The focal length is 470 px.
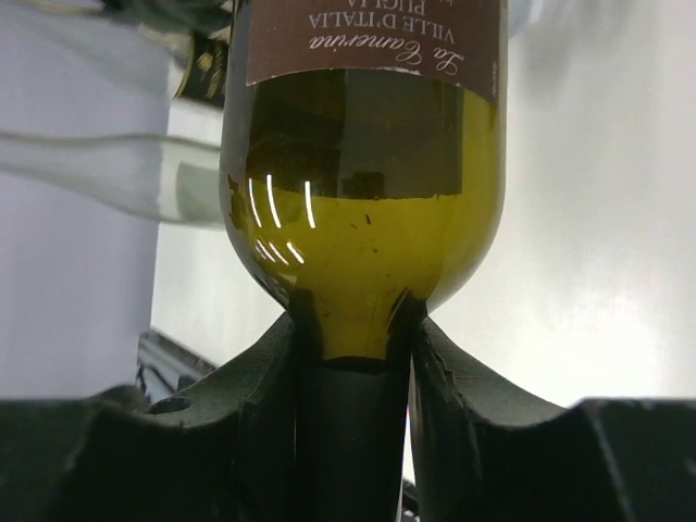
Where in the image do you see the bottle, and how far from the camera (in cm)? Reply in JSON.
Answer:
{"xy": [363, 185], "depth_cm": 9.7}

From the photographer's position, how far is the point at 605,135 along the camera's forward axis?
10.71 inches

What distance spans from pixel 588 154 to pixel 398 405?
23.5cm

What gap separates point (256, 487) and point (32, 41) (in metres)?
0.87

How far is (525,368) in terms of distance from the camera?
302 mm

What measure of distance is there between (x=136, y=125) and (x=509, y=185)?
72.3 centimetres

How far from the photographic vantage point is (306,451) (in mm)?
111

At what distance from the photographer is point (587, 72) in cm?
28.1

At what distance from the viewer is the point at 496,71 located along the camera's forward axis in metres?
0.11

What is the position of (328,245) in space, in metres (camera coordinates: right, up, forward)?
(-0.004, 0.003, 0.101)

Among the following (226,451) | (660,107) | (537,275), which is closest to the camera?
(226,451)

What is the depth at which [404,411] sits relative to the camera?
11.5 cm

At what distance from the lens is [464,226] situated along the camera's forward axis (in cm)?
10.5

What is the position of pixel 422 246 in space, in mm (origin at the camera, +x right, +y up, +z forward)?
(16, 3, 102)

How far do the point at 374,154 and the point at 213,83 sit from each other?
456 mm

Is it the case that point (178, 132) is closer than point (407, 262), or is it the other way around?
point (407, 262)

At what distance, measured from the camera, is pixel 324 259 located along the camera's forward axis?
4.02 inches

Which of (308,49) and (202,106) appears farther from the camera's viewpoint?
(202,106)
